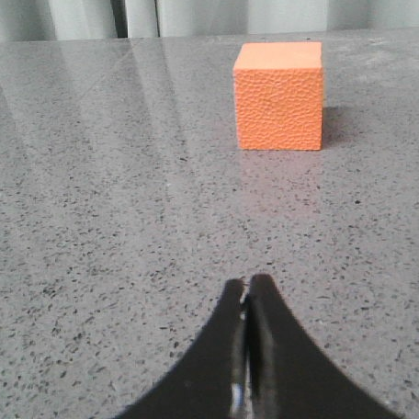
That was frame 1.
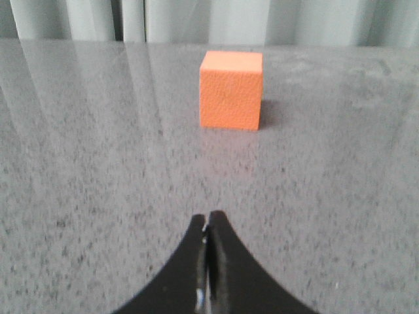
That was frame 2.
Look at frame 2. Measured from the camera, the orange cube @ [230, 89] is 30.5 cm away.
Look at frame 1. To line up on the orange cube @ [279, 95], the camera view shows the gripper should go up.
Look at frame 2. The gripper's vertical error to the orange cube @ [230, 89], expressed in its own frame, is 1.7 cm up.
